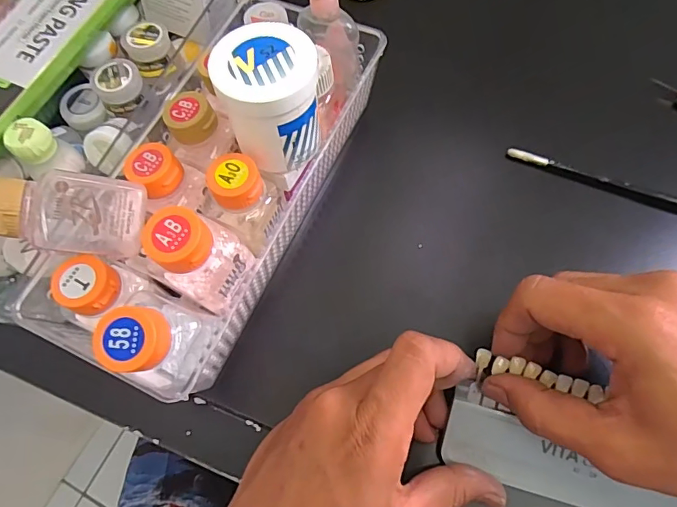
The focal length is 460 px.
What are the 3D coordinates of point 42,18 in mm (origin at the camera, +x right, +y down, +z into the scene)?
(-193, -153, 301)

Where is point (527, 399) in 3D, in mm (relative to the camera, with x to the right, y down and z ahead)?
(94, 73, 231)

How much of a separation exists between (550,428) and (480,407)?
0.142ft

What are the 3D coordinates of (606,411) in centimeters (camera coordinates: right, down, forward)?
(12.2, 7.2, 21.0)

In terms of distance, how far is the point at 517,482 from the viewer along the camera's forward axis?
0.836 feet

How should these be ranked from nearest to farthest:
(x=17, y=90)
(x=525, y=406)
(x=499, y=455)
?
(x=525, y=406) < (x=499, y=455) < (x=17, y=90)

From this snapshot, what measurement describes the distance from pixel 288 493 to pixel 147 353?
0.089 m

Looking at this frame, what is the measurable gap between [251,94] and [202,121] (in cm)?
6.6

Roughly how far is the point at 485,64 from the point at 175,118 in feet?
1.171

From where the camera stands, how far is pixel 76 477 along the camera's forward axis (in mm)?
880

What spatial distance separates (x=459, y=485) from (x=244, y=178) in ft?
0.659

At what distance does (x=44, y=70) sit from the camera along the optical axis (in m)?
0.295

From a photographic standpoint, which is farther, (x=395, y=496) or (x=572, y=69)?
(x=572, y=69)

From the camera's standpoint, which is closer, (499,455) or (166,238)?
(166,238)

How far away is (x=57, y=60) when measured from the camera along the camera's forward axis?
0.989 feet

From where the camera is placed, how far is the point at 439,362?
0.214 m

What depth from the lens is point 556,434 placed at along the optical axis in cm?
21.8

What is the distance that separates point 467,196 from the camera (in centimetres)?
53.0

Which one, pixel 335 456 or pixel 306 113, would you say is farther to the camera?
pixel 306 113

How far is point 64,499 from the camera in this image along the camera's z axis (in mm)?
863

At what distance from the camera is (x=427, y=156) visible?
1.774ft

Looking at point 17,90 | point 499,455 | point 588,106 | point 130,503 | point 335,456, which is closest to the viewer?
point 335,456

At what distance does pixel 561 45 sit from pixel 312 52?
331 millimetres
